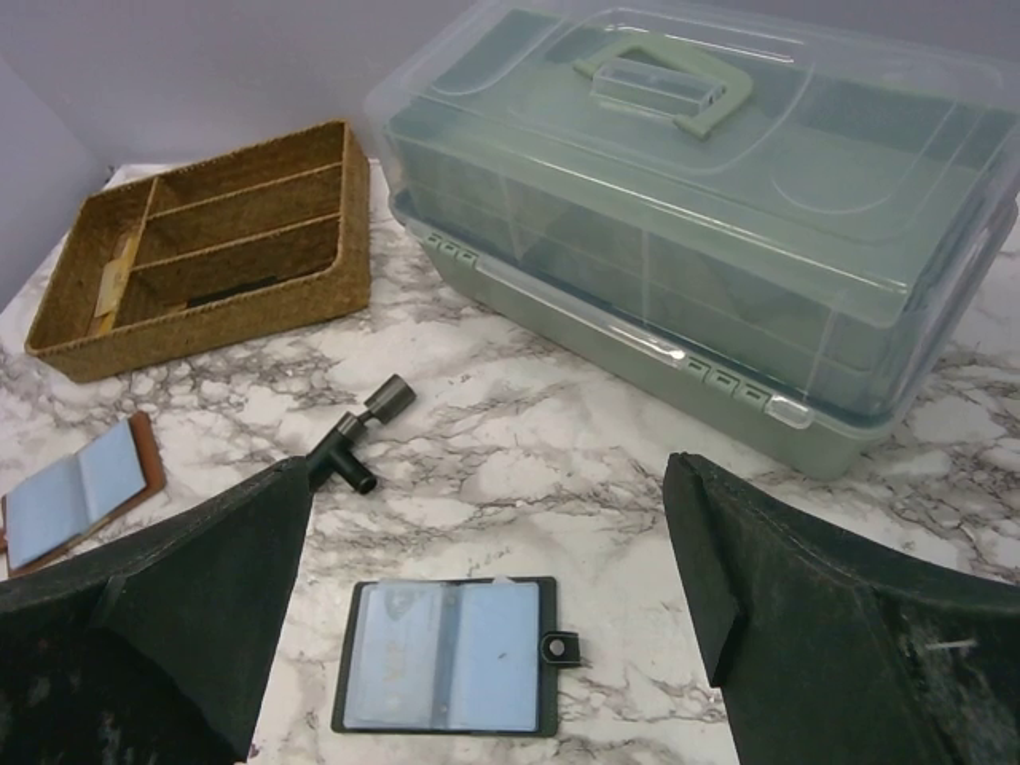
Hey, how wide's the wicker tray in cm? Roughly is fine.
37
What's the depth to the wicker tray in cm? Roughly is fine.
65
